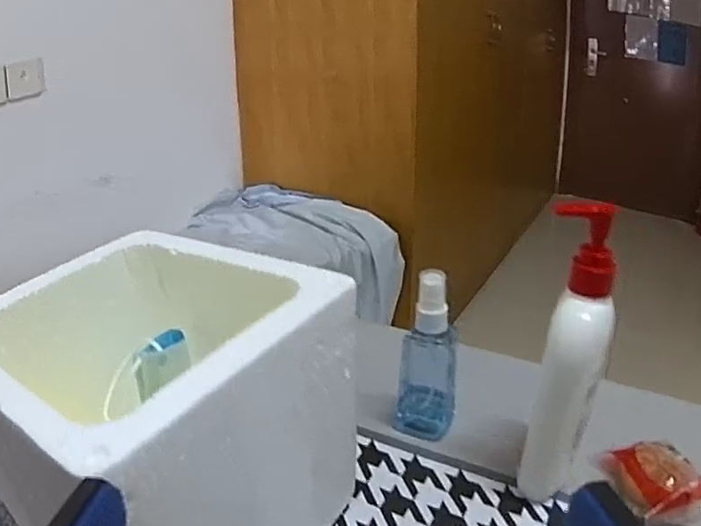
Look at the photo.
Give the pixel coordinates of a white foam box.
220,462
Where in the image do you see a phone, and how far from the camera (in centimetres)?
Not visible.
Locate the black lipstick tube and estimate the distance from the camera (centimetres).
Not in view.
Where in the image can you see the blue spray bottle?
426,360
